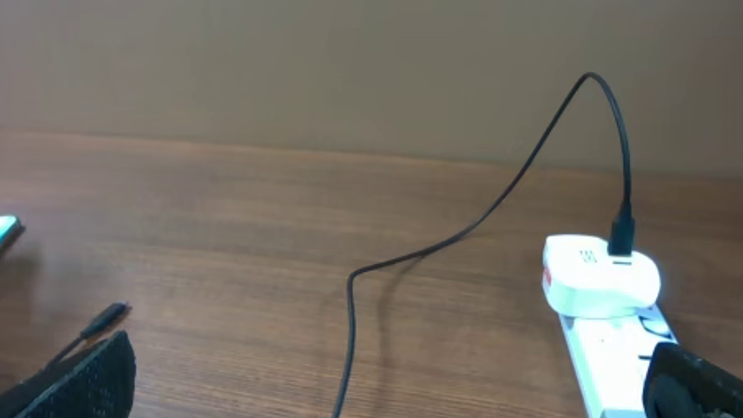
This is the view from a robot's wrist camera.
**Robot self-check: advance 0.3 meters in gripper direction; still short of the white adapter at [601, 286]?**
Nope.

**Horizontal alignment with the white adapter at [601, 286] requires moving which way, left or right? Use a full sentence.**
From the hand's current position, the white adapter at [601, 286] is to the right.

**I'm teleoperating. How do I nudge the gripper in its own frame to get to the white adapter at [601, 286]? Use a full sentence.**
The hand-frame displacement from the fingertips to the white adapter at [601, 286] is 0.130 meters to the right, 0.130 meters down and 0.200 meters forward.

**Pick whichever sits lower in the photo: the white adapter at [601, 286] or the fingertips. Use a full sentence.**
The fingertips are lower in the photo.

